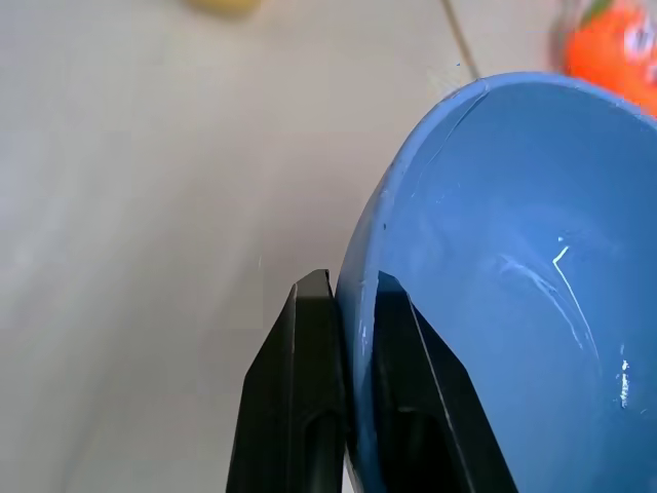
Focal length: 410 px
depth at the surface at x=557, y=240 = 14.8 centimetres
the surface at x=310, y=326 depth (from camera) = 6.6 centimetres
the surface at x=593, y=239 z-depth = 14.7 centimetres
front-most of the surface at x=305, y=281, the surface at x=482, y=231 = the surface at x=305, y=281
